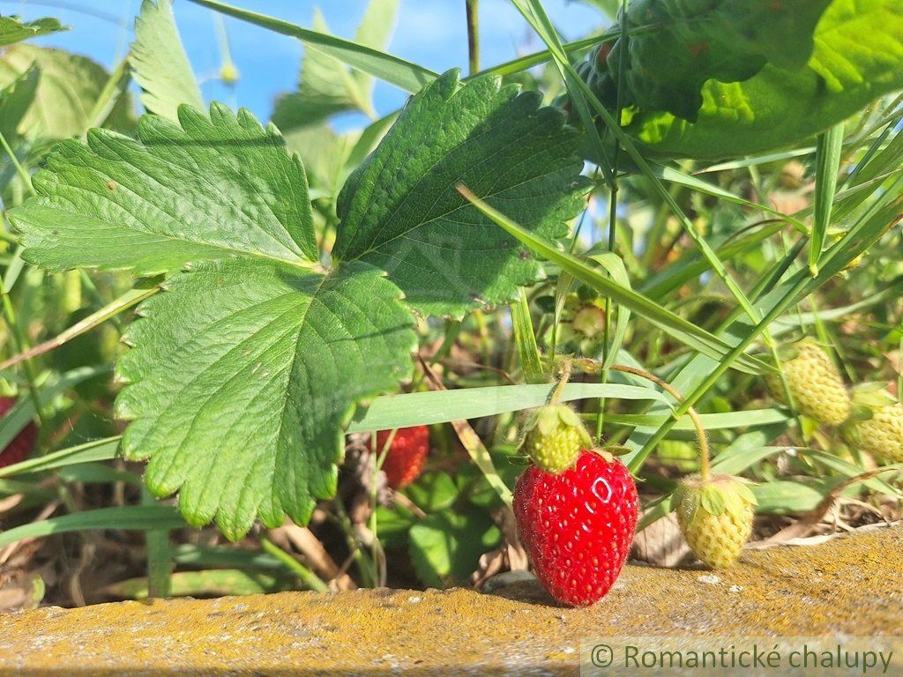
[request] Tell me the distance between the small green strawberry at pixel (x=714, y=517) and the green grass blade at pixel (x=481, y=402).
[reply] 2.0 inches
[request] Quick one: depth of the green grass blade at pixel (x=481, y=402)?
[reply] 9.1 inches
[request] What's the distance to the small green strawberry at pixel (x=714, y=517) from the camera position?
[reply] 9.0 inches
